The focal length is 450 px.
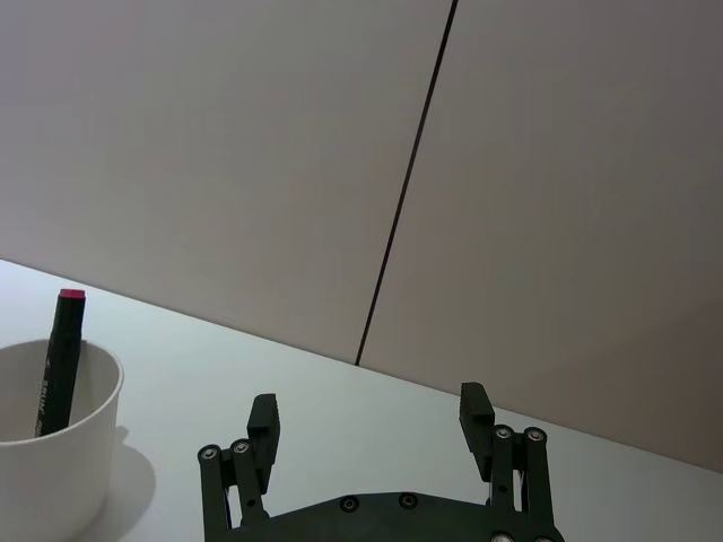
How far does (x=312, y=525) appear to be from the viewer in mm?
106

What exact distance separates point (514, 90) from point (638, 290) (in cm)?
25.9

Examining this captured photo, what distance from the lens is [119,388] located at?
1.008 ft

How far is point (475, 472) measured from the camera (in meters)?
0.479

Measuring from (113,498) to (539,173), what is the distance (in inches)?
19.26

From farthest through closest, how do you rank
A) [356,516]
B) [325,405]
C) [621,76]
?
[325,405] → [621,76] → [356,516]

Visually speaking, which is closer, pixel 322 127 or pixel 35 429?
pixel 35 429

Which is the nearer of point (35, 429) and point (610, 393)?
point (35, 429)

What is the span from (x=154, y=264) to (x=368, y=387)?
324 mm

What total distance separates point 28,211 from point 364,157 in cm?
45.7

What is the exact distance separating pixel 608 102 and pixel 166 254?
0.532m

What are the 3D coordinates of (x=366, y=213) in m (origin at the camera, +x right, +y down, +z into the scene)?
(0.003, -0.065, 0.507)

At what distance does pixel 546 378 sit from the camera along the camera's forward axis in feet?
1.807

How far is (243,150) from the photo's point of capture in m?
0.501

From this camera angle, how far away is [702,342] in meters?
0.497

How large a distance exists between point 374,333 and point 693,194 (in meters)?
0.375

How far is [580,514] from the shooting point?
46.4cm

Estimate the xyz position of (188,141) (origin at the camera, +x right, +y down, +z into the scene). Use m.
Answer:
(-0.202, -0.149, 0.508)

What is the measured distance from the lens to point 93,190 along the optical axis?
0.554 m

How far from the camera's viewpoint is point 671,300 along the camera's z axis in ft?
1.589

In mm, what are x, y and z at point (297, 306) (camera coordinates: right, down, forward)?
(-85, 46, 572)

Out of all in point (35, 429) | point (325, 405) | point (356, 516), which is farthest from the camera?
point (325, 405)

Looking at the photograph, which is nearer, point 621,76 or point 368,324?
point 621,76
